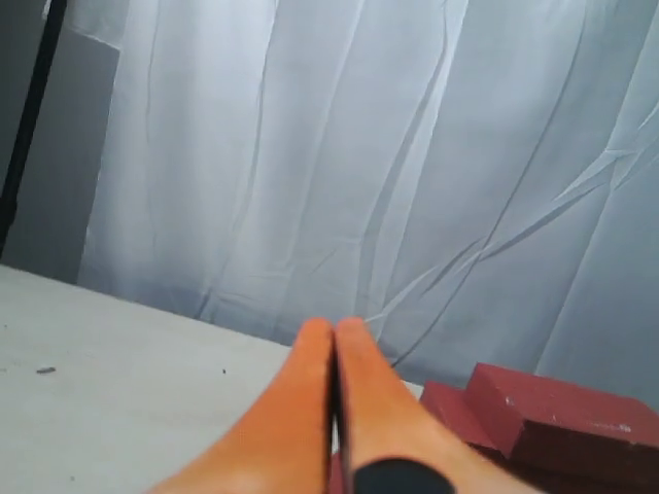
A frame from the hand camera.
what is distance of the point at column 142, row 219 to the camera
(in centimetres) A rough figure will do. Tell me briefly.
Answer: Close to 74 cm.
depth check: the point at column 85, row 243 beyond the point at column 492, row 393? Reply YES or NO.
Answer: YES
What is the distance between the stacked bricks at column 560, row 412 and the point at column 142, row 219, measured point to point? (in centimetres) A rough figure will do. Tell me briefly.
Answer: About 59 cm.
camera to the stacked bricks at column 560, row 412 distance pls
(in centimetres) A rough figure will do. Answer in a sentence.
Answer: It's roughly 53 cm from the lens.
Along the viewing direction, how far away is the point at column 650, row 415? (in centimetres) A rough figure will do. Tell me briefly.
Answer: Somewhere near 60 cm.
In terms of depth, which comes first from the camera: the point at column 232, row 371 or the point at column 295, row 152? Answer in a sentence.
Answer: Pretty sure it's the point at column 232, row 371.
The point at column 295, row 152 to the point at column 650, row 415, how far? (in centimetres) A rough figure will do. Tell me briefly.
Answer: Close to 55 cm.
